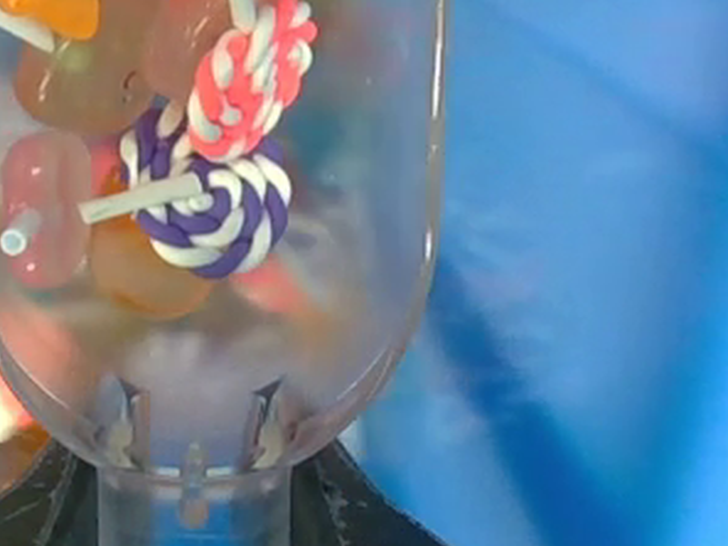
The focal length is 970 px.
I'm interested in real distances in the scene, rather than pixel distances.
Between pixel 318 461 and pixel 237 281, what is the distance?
2.5 cm

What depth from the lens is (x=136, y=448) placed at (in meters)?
0.121

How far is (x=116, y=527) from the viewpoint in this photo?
125 millimetres

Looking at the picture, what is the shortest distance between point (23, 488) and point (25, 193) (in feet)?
0.121

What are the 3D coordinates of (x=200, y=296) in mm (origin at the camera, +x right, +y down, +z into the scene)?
(-21, 3, 123)

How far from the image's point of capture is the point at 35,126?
115 mm

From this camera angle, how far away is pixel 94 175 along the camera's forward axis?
117mm

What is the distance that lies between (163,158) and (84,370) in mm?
29

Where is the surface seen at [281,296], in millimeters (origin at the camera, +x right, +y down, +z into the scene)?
(-11, 3, 127)

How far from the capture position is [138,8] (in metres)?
0.114

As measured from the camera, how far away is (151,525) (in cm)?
12.2

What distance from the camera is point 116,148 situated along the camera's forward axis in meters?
0.117

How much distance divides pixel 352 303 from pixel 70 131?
43 millimetres

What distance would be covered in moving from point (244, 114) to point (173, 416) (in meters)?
0.040

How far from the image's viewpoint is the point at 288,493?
0.125m

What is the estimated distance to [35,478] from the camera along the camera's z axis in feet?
0.349

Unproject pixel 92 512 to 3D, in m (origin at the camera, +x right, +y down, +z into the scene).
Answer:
(-0.030, 0.027, 0.104)
